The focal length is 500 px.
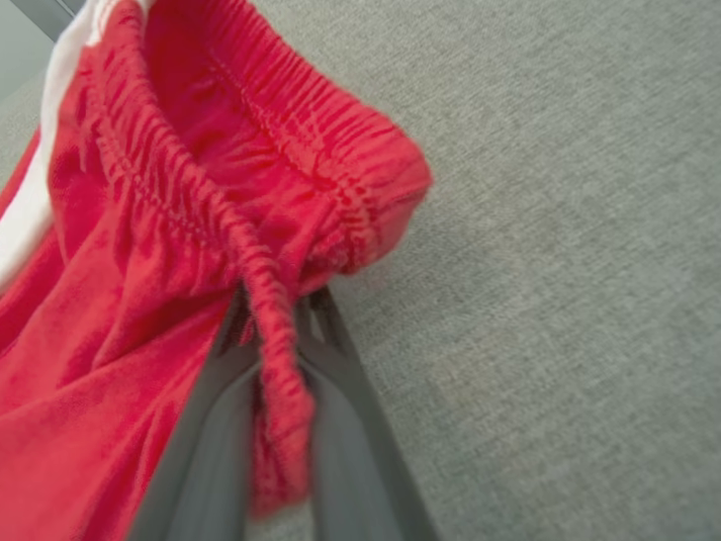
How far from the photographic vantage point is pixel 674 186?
123 mm

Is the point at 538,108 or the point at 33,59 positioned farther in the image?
the point at 33,59

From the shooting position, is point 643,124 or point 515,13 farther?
point 515,13

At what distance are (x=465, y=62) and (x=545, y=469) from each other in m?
0.11

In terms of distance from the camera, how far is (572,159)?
0.13m

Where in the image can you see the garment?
(243,213)

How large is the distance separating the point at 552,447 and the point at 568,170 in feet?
0.21

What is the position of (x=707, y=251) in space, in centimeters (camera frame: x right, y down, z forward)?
(7.0, -0.4, 11.6)

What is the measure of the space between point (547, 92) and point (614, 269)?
0.05 m

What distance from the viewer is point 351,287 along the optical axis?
0.13m

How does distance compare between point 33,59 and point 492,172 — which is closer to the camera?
point 492,172

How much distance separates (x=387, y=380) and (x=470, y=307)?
1.01 inches

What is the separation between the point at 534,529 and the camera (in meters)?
0.10

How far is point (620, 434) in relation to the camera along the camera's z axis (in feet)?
0.35

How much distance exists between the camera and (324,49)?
178mm

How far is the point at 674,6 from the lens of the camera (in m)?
0.14

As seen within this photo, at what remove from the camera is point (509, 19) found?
158 millimetres

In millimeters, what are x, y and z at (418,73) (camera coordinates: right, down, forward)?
(18, -62, 159)
